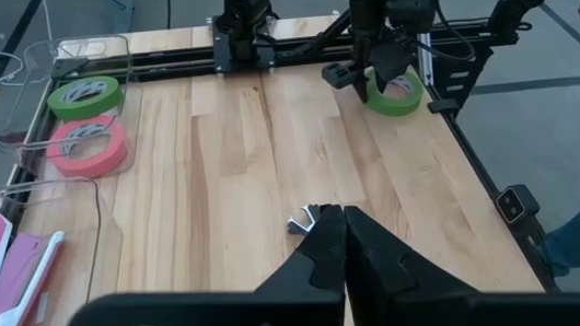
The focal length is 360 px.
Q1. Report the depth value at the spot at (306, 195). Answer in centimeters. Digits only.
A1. 56.7

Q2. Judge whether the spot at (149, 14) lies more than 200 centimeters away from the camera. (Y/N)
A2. Y

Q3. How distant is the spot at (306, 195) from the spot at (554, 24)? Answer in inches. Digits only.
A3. 111.3

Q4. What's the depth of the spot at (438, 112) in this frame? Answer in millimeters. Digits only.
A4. 675

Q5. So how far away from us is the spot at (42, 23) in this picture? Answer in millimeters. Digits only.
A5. 2440

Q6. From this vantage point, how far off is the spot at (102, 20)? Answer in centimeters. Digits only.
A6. 245.6

